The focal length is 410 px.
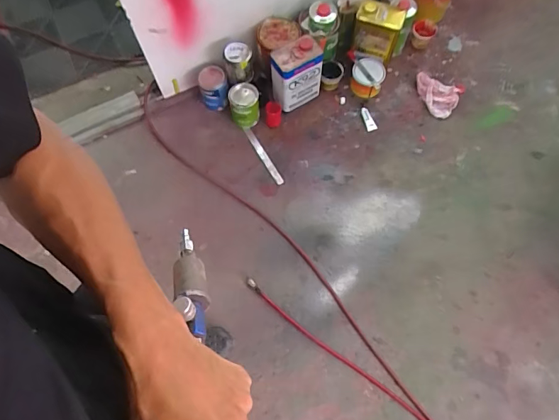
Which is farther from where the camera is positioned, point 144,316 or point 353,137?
point 353,137

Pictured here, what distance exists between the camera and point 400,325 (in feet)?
4.357

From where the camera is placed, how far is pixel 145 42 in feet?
5.515

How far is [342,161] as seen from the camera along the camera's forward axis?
61.29 inches

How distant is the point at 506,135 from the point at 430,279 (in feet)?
2.260

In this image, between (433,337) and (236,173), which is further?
(236,173)

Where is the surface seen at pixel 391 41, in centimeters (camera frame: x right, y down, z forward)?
(44.0, -65.9, 161.2)

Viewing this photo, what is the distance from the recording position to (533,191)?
4.951ft

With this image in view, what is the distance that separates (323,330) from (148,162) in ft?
3.121

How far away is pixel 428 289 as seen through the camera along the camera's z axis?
1.368 meters

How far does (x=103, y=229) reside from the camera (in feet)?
1.108

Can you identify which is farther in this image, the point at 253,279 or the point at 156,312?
the point at 253,279

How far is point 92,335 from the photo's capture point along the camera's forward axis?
0.366 m

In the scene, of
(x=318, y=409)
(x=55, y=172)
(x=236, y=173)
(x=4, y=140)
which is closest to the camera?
(x=4, y=140)

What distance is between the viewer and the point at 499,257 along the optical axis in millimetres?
1418

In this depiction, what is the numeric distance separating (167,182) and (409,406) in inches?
45.01

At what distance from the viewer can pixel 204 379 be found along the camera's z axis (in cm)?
31.3

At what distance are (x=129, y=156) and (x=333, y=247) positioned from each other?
926mm

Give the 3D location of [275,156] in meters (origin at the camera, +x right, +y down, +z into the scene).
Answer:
(-0.016, -0.215, 1.654)

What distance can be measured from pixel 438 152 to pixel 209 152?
90.0cm

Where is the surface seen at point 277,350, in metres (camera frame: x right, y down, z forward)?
(-0.008, 0.450, 1.317)

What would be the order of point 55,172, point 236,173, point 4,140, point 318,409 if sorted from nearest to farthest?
point 4,140
point 55,172
point 318,409
point 236,173

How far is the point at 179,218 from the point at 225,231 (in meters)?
0.177
